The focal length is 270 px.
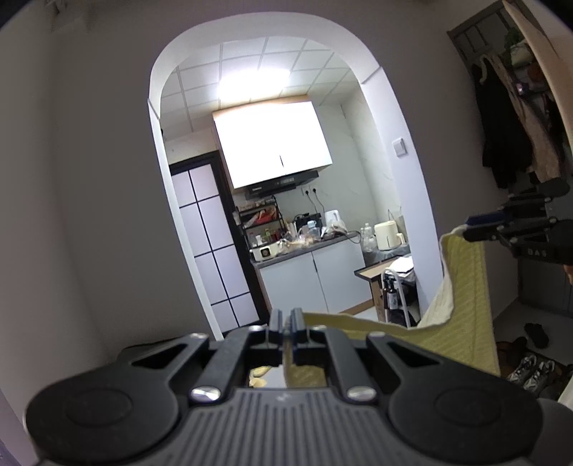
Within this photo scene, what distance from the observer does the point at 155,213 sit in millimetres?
909

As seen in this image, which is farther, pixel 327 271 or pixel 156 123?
pixel 327 271

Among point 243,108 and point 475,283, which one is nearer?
point 475,283

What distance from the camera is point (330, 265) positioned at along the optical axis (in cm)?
237.8

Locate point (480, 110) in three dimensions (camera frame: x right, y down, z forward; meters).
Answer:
(1.334, -0.962, 1.231)

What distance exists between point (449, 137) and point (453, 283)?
142.8 cm

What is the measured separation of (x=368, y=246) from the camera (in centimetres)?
253.4

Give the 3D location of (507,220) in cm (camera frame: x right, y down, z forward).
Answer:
(22.8, -3.3, 19.6)

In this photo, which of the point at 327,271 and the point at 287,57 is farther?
the point at 327,271

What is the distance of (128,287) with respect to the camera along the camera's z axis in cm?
89.4

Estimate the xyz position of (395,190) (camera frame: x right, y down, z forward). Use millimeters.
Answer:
(1156, -644, 2530)

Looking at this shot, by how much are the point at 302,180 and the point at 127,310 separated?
77.67 inches

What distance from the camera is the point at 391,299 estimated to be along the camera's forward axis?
1535 millimetres

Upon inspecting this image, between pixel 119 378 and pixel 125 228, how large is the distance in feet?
3.295

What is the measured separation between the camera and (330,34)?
1.091 meters

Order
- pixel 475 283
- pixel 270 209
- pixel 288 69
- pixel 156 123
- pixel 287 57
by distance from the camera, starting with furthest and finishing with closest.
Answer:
1. pixel 270 209
2. pixel 288 69
3. pixel 287 57
4. pixel 156 123
5. pixel 475 283

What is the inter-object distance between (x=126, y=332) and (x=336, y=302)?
1908 mm

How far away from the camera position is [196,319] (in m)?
0.969

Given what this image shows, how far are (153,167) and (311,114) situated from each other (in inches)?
77.13

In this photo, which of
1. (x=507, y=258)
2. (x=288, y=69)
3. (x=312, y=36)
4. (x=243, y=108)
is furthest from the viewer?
(x=243, y=108)

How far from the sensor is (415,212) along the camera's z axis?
1313 millimetres

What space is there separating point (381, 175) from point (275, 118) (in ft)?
4.177

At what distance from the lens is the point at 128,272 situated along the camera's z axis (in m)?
0.892
